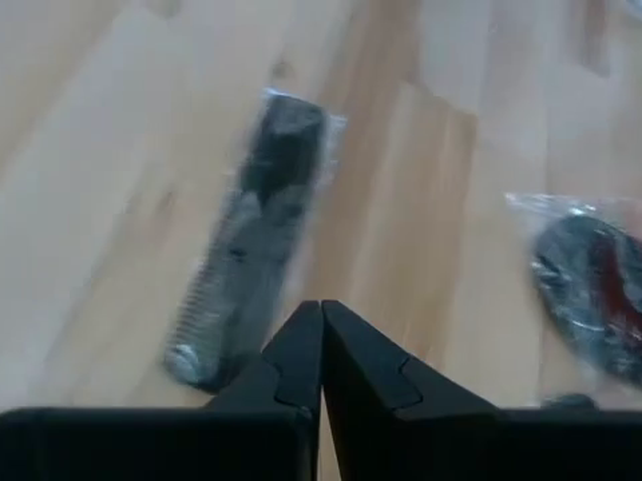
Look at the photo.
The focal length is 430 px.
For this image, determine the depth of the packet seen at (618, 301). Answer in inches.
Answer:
8.1
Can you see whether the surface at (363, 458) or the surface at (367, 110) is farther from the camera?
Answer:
surface at (367, 110)
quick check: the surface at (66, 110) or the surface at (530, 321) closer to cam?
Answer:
surface at (66, 110)
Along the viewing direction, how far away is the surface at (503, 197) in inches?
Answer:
8.5
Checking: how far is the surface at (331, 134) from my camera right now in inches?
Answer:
7.6
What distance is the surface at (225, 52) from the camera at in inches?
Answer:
7.5
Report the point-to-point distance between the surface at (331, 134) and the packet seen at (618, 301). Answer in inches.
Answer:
5.9
